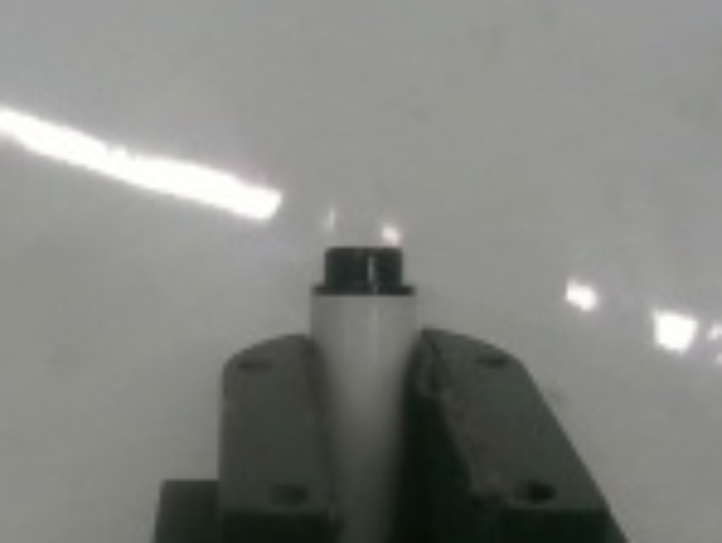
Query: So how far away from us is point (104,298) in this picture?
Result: About 122 mm from the camera.
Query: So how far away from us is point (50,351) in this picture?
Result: About 122 mm from the camera.
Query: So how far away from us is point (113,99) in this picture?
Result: About 124 mm from the camera.
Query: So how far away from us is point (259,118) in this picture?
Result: About 124 mm from the camera.
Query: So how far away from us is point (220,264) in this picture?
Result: About 120 mm from the camera.
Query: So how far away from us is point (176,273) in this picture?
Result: About 122 mm from the camera.
